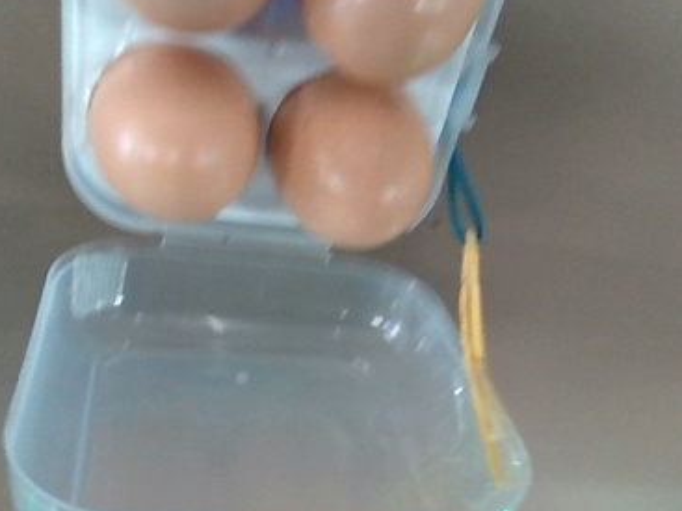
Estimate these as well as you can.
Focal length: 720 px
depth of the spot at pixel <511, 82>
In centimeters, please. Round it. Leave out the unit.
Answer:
23
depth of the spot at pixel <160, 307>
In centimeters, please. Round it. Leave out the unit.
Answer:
21
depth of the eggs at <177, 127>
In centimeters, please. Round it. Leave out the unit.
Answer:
16
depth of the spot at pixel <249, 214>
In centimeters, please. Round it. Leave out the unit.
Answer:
20
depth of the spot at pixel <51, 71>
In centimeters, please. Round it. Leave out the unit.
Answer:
20
